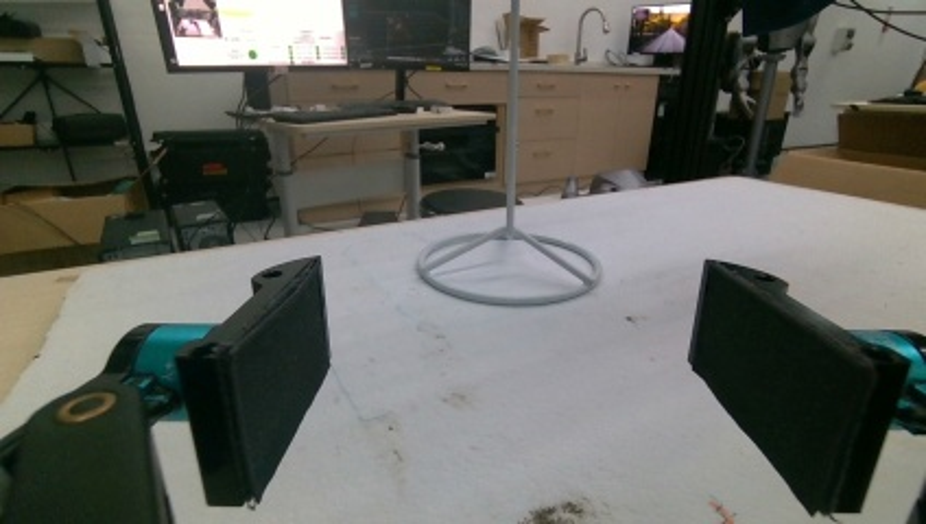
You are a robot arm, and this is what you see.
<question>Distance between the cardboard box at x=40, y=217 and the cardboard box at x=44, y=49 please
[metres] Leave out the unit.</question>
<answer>0.925</answer>
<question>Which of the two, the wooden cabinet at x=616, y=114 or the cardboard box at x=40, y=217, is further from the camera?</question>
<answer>wooden cabinet</answer>
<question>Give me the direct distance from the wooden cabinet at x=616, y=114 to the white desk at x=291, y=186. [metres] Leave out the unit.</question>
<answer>2.143</answer>
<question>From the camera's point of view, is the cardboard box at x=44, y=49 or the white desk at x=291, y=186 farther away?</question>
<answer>cardboard box</answer>
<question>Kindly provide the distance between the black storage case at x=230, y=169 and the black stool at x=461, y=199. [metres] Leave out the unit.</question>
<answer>1.685</answer>
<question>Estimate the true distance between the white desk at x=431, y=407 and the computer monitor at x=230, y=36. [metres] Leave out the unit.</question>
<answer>1.665</answer>
